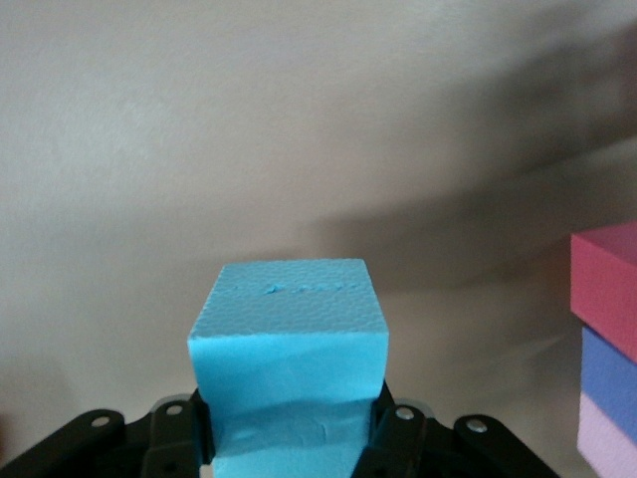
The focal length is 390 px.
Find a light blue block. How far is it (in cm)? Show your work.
Pixel: (289, 341)
Edge pixels: (194, 368), (384, 368)
Span in pixels = 384 - 194 = 190 px
Real span ≈ 5.7 cm
Depth = focal length · real span / span in pixels = 390 · 5.7 / 190 = 11.7 cm
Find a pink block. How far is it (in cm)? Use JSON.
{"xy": [602, 253], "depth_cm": 22.8}
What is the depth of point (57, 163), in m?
0.228
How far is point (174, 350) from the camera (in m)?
0.274
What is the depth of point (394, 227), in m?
0.247
